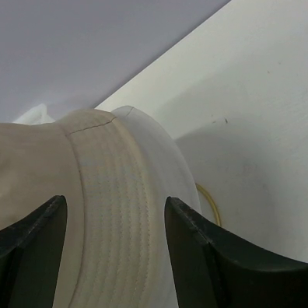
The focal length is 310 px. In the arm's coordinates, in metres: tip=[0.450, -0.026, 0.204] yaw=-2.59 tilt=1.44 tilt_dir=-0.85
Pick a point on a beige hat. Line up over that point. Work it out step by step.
Beige hat: at (2, 184)
Where the gripper would land: (298, 248)
Gap right in the picture ≈ -0.075 m
Gap up in the picture ≈ 0.025 m
Picture right, in the arm's axes = (cos(yaw), sin(yaw)) = (cos(-2.59), sin(-2.59)) = (-0.852, -0.524)
Picture up, in the arm's axes = (-sin(yaw), cos(yaw)) = (0.524, -0.852)
Move = gap right × picture right + gap up × picture up = -0.075 × (-0.852, -0.524) + 0.025 × (0.524, -0.852) = (0.077, 0.018) m
New position = tip + move = (0.450, -0.026) + (0.077, 0.018) = (0.527, -0.008) m
Distance to move = √(0.077² + 0.018²) = 0.079 m
Lined up before the move (within 0.02 m)? 0.079 ≥ 0.02, so no
